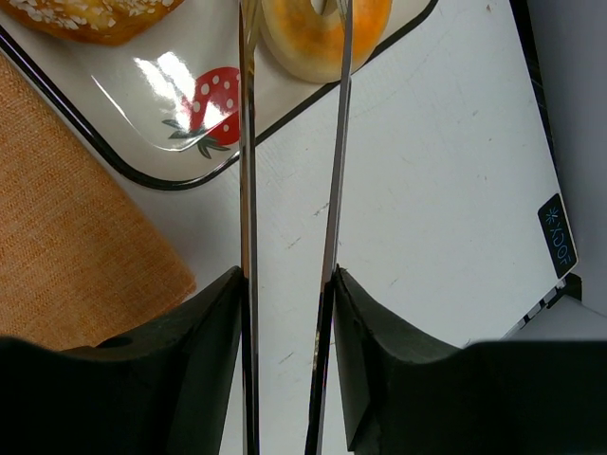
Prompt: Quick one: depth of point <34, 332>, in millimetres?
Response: Relative to the camera, point <34, 332> sits at a depth of 226 mm.

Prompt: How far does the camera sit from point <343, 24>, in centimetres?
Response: The camera is separated from point <343, 24> by 21.3 cm.

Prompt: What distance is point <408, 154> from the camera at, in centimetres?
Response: In camera coordinates, point <408, 154> has a depth of 30.8 cm.

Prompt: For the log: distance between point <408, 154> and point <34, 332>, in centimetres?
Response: The distance separating point <408, 154> and point <34, 332> is roughly 29.4 cm.

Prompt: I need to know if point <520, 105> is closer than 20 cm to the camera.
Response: no

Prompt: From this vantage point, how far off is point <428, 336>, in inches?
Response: Measured from the camera, point <428, 336> is 3.2 in away.

